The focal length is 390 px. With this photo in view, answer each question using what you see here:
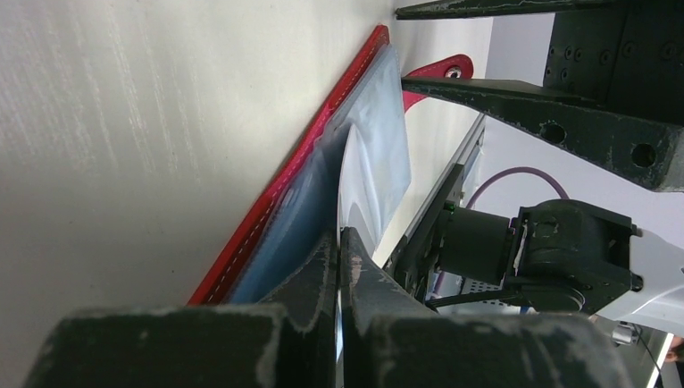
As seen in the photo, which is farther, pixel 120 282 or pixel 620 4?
pixel 620 4

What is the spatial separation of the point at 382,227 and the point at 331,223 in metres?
0.054

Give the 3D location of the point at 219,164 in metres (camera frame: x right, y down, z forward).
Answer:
(-0.032, -0.008, 0.102)

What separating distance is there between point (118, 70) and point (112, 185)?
0.073 feet

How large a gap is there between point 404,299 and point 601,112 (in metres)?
0.109

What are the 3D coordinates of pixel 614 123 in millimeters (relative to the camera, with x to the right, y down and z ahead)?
(94, -24, 131)

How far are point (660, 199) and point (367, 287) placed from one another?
0.638 metres

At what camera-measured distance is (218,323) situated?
3.3cm

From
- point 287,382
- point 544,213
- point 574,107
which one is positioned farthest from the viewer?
point 544,213

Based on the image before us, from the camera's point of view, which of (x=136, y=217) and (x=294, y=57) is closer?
(x=136, y=217)

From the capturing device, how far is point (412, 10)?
0.175 m

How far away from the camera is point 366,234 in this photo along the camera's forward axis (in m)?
0.181

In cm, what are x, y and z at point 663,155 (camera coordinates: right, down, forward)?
(10.0, -1.2, 11.8)

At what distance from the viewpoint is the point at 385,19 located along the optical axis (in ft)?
0.583

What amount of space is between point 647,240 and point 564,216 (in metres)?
0.061

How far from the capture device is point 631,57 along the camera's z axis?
14.1cm

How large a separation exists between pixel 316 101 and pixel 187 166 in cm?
6.0

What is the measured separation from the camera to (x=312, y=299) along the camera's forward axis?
81mm

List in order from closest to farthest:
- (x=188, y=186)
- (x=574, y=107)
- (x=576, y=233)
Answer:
(x=188, y=186) → (x=574, y=107) → (x=576, y=233)

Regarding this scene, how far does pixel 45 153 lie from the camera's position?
0.212 feet

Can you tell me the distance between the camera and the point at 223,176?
0.343 feet

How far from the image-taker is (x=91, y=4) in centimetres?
6.6

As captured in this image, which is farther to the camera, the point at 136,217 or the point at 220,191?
the point at 220,191
